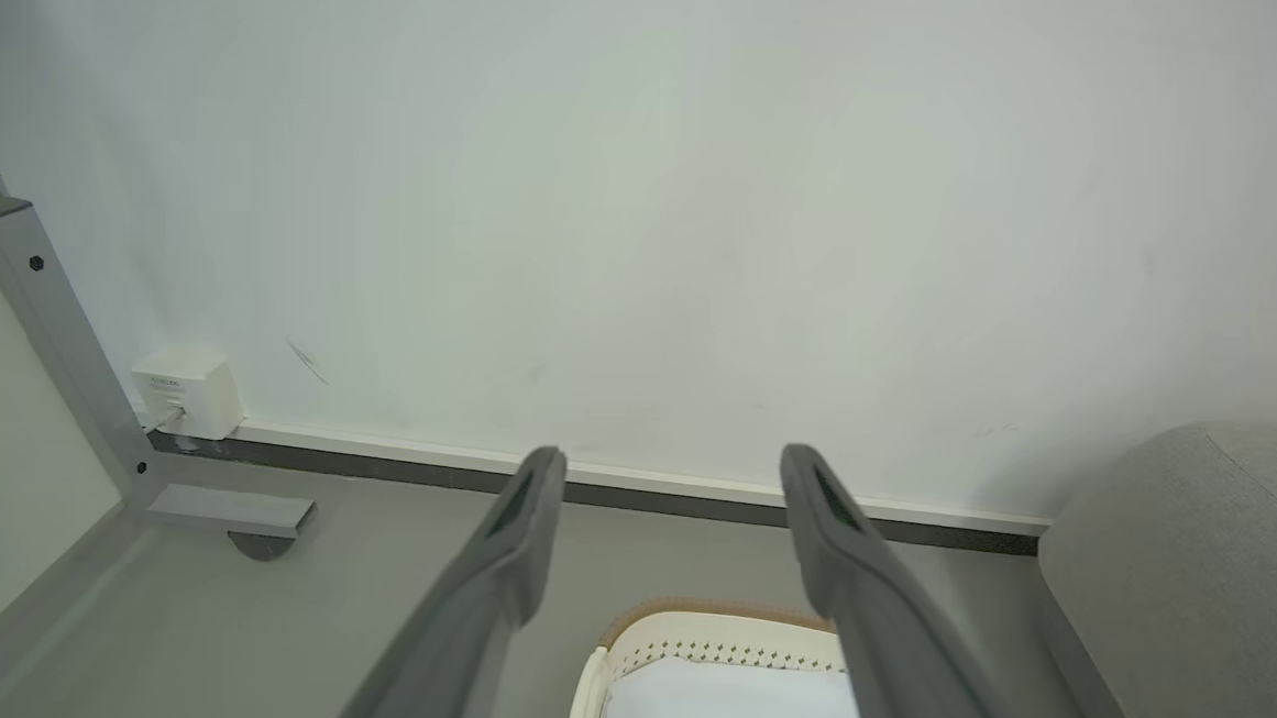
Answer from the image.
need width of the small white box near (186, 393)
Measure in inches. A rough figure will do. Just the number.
4
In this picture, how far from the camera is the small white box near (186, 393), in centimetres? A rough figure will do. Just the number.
61
